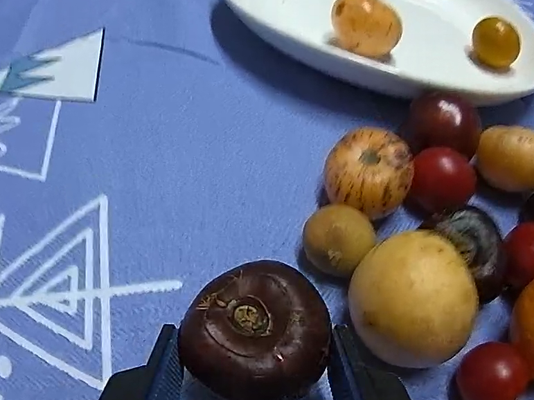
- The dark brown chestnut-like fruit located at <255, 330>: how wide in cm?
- I'd say 4 centimetres.
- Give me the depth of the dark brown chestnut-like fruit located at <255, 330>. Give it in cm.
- Maybe 11 centimetres.
